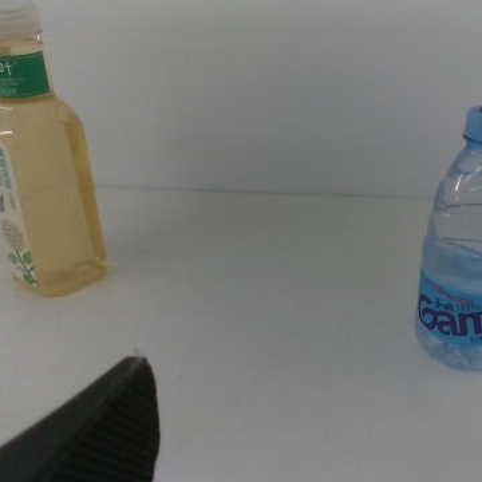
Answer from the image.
Prompt: gripper has to go left to reach the bottle at column 475, row 253? (yes/no)
Response: no

Prompt: How far should the end effector advance along its axis to be level with the bottle at column 475, row 253?
Response: 231 mm.

